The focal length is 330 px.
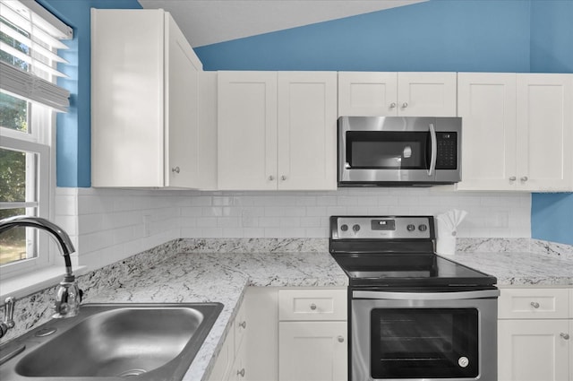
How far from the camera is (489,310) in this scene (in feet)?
5.74

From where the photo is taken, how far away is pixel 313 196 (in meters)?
2.43

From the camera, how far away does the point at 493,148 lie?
2.12m

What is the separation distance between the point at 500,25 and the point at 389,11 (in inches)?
33.8

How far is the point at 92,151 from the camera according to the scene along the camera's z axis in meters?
1.44

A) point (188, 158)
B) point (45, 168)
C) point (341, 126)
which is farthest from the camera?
point (341, 126)

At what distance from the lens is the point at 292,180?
2.09 m

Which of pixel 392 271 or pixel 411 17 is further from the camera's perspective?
pixel 411 17

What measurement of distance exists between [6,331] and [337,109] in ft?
6.11

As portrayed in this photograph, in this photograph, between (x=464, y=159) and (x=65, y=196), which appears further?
(x=464, y=159)

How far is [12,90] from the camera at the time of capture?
1050mm

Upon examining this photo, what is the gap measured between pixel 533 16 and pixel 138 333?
326 cm

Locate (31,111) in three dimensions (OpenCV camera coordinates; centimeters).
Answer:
(-98, -30, 126)

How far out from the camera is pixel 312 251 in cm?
240

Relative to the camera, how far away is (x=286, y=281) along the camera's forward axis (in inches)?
68.5

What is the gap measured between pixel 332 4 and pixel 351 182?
1.27 m

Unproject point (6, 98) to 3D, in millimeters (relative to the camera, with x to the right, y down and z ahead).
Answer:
(-968, -319, 1139)

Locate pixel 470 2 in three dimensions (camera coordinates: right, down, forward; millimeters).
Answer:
(1391, -1421, 2488)

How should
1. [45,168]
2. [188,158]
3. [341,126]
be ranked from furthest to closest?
[341,126], [188,158], [45,168]

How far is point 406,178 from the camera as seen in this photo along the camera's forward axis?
6.70ft

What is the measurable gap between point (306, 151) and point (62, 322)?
4.89 feet

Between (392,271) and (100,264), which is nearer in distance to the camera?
(100,264)

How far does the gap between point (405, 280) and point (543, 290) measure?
0.79m
